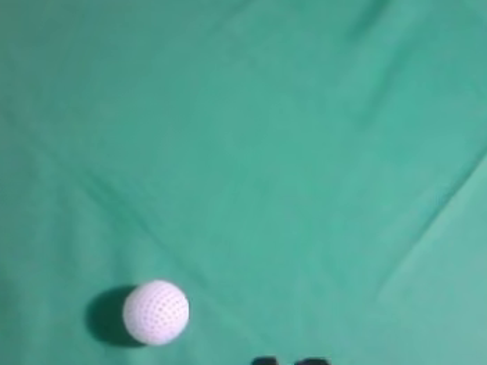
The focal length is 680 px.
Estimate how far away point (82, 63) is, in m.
0.533
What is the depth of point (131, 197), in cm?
49.6
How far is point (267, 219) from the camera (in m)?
0.500
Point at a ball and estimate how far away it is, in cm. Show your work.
Location: (156, 307)
Edges: (124, 312), (189, 312)
Apparent size = 189 - 124 = 65 px
Physical size ≈ 4.1 cm
Depth = focal length × physical size / apparent size = 680 × 4.1 / 65 = 42.9 cm
